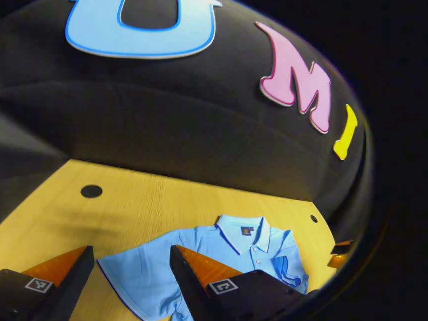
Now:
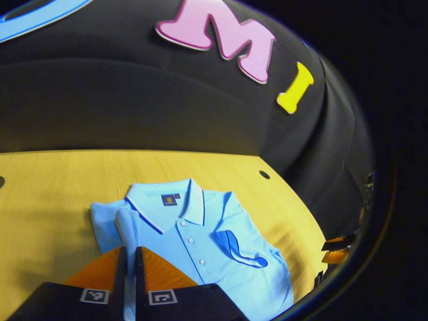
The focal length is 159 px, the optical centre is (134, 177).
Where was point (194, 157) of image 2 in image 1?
[262, 197]
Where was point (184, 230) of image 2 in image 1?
[254, 254]
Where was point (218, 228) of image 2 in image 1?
[276, 255]
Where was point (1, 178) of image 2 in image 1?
[98, 188]
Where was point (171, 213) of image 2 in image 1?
[247, 241]
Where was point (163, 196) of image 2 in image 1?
[242, 228]
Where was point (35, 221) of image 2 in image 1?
[136, 233]
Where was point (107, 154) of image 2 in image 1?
[196, 185]
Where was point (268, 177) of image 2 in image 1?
[316, 221]
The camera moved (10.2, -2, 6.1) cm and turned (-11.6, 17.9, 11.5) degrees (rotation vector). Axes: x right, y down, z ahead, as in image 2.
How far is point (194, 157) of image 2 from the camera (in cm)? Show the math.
In image 1: (262, 197)
Lens distortion: too large to triangulate
Estimated depth ≈ 46.0 cm
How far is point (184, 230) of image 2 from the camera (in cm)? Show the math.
In image 1: (254, 254)
Lens distortion: too large to triangulate
Estimated depth ≈ 24.7 cm
